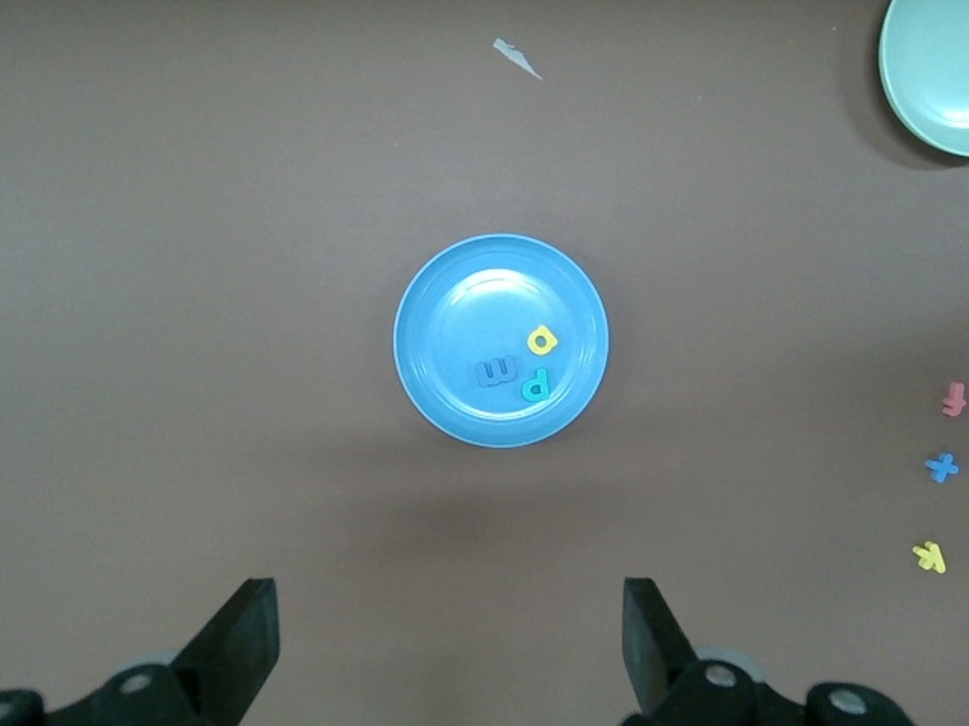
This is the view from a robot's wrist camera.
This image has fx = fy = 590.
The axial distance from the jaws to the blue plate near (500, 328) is 399 mm.
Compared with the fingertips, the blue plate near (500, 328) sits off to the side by 20 mm to the right.
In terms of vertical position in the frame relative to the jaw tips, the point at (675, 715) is further down.
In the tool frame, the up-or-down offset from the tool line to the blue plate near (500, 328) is 66 mm up.
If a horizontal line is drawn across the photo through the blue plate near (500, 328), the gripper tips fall below it.
